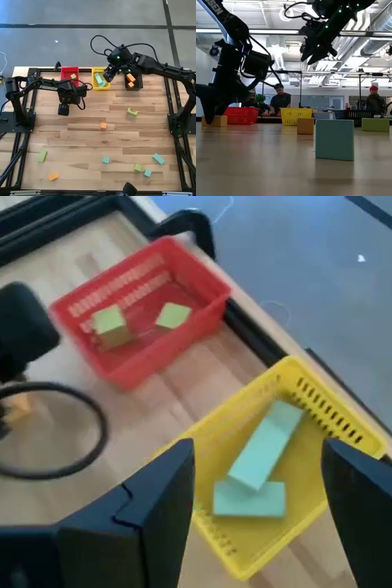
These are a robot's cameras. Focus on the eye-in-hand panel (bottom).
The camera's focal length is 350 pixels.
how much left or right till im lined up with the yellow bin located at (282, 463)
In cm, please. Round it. right: 4 cm
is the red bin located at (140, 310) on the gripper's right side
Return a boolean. false
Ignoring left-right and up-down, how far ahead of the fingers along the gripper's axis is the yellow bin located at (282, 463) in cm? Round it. around 19 cm
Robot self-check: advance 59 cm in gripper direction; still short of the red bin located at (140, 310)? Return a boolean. false
